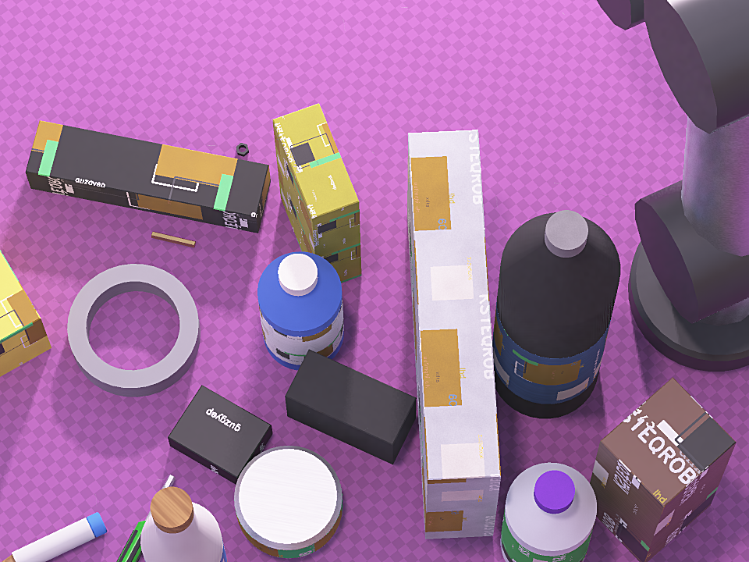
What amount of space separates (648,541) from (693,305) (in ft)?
0.605

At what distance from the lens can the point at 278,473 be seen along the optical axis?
7.106 ft

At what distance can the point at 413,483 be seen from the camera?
86.56 inches

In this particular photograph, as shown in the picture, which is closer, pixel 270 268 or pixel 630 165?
pixel 270 268

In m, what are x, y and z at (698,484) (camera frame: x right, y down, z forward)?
(0.242, 0.151, 2.049)

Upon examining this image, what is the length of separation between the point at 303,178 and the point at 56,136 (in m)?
0.261

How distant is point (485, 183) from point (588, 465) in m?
0.256

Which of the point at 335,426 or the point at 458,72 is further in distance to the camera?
the point at 458,72

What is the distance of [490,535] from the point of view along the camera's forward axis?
218.2 cm

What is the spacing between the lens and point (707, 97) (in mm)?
1823

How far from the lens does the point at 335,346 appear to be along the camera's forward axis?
2.215 m

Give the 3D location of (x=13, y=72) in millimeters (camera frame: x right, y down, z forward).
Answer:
(-305, -176, 2323)

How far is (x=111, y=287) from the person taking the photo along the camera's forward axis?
7.327ft

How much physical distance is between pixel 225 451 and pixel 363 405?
0.117 meters

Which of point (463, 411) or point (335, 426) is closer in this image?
point (463, 411)

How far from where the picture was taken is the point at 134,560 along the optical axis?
2.167 metres

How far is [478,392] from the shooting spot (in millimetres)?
2042

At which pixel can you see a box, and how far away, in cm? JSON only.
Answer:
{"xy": [452, 335], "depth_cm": 205.7}
